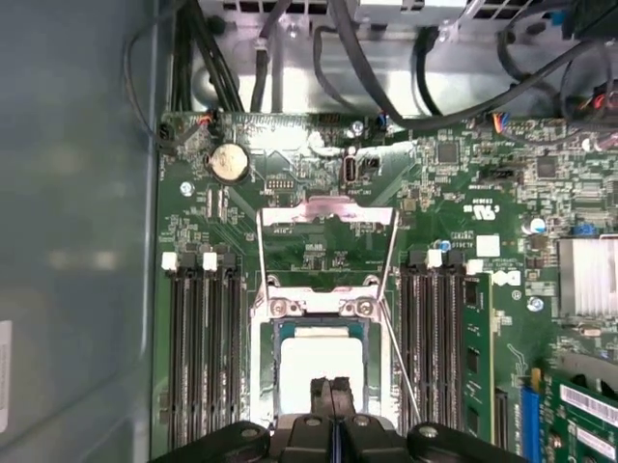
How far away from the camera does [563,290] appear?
0.212 m

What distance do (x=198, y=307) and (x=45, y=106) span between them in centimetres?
11.8

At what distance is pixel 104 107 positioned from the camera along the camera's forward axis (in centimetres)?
15.8

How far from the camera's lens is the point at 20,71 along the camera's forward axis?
0.361ft

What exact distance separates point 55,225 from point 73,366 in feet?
0.169

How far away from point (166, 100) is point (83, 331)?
141 millimetres

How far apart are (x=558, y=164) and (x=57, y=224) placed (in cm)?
25.0

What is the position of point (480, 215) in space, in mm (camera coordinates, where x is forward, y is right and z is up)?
(216, 98, 11)

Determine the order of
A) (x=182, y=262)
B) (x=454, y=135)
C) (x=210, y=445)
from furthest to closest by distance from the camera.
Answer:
(x=454, y=135) → (x=182, y=262) → (x=210, y=445)

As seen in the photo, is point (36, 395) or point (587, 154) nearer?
point (36, 395)

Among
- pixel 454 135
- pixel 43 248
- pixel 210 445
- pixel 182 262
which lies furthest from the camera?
pixel 454 135

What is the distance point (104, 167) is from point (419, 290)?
0.541 ft

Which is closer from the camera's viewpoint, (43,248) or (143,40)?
(43,248)

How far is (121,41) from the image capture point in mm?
171

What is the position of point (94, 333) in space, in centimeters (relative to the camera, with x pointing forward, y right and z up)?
(15.0, -8.4, -3.9)

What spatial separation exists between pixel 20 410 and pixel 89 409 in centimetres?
4.1

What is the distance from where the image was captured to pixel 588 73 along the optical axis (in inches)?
9.12

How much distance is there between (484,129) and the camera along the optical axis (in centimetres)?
22.0

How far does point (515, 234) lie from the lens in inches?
8.52

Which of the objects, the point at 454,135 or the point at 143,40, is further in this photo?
the point at 454,135

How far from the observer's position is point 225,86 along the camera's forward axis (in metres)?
0.227

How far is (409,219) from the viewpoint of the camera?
21.5 cm

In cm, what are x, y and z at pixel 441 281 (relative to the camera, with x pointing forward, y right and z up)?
(20.8, 7.3, -2.5)
